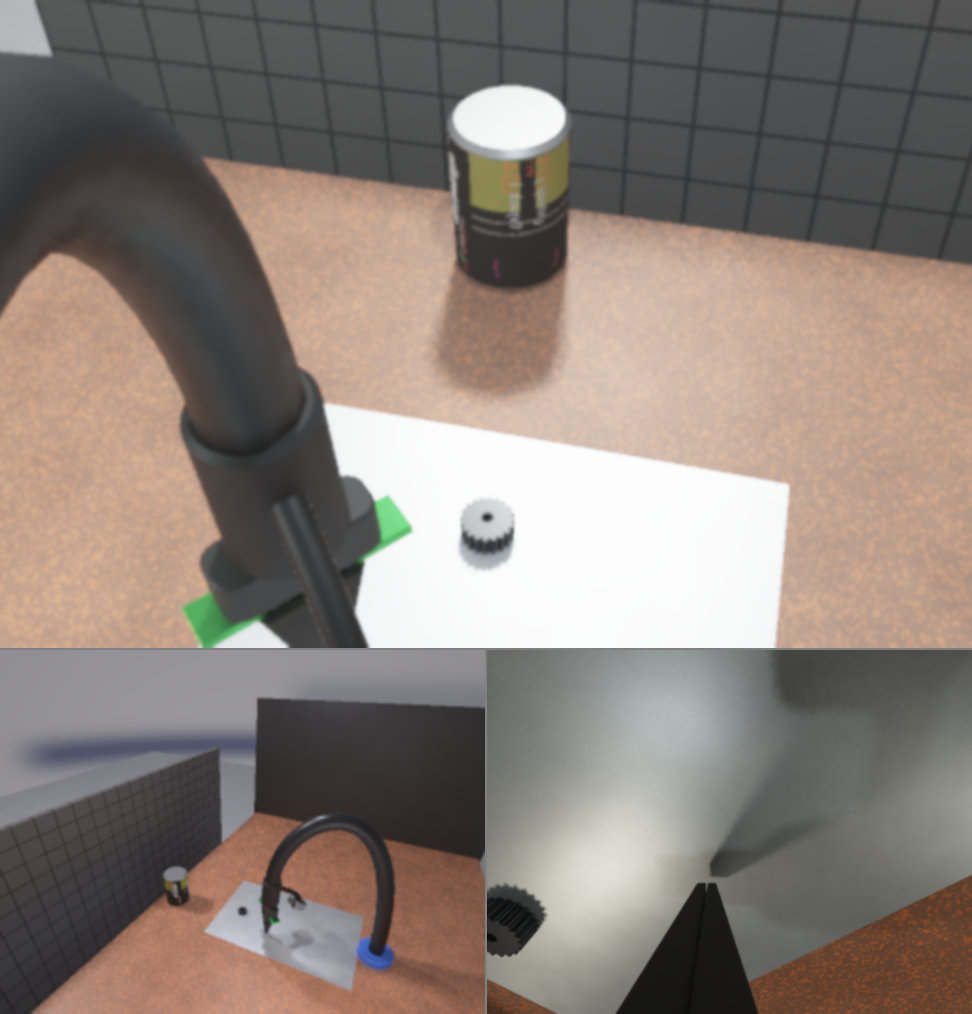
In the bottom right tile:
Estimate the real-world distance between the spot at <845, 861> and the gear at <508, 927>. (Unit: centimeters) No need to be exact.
16 centimeters
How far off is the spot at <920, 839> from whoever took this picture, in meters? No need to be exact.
0.10 meters
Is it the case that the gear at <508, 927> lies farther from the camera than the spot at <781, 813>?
yes
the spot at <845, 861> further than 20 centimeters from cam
no
